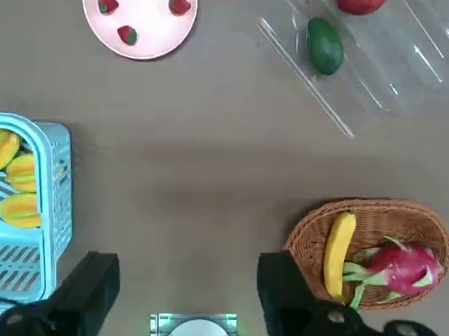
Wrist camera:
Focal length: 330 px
[INFO] the green fruit at 324,43 physical width: 5 centimeters
[INFO] approx. length of the green fruit at 324,43: 9 centimeters
[INFO] the green fruit at 324,43 depth (from camera): 53 centimeters
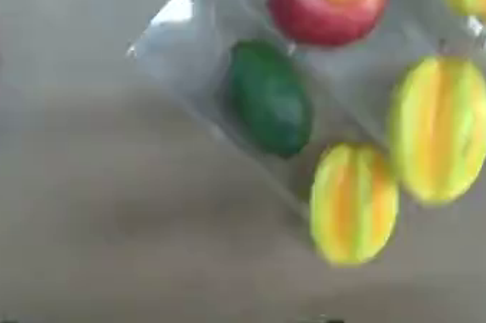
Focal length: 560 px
[INFO] the green fruit depth (from camera): 42 centimeters
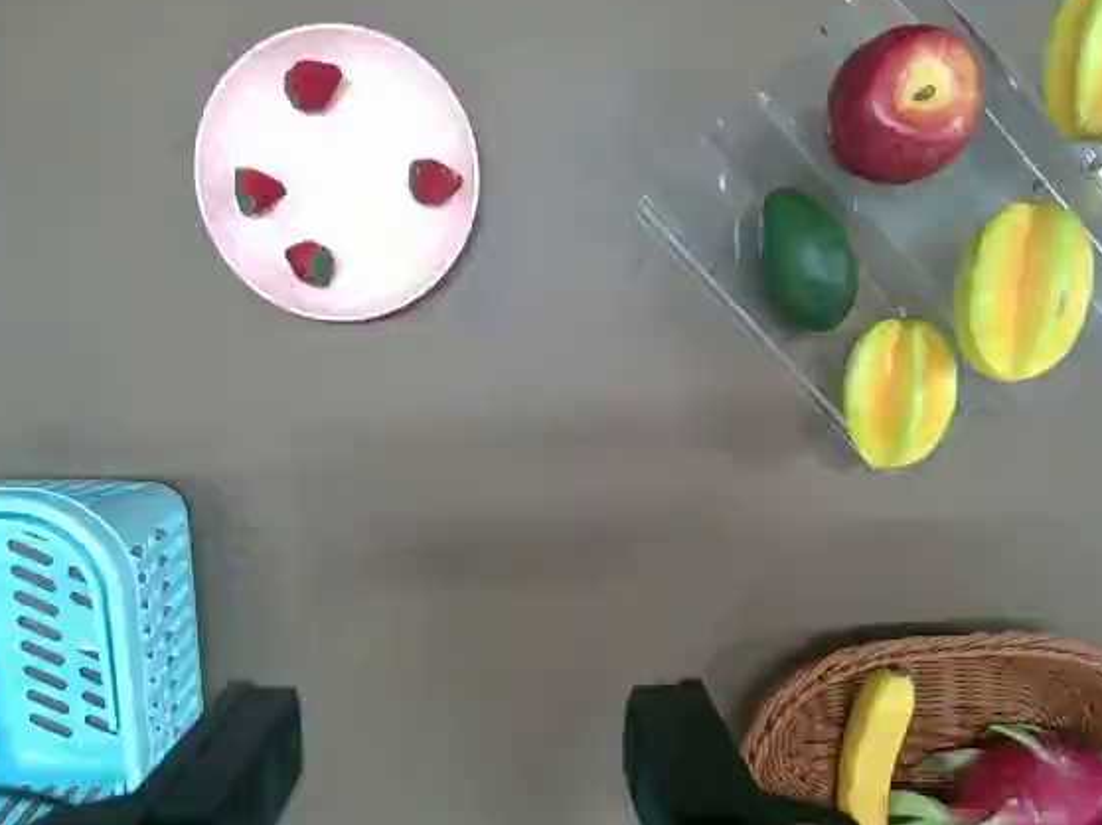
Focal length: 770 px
[INFO] the pink dragon fruit at 1053,802 depth (from camera): 56 centimeters
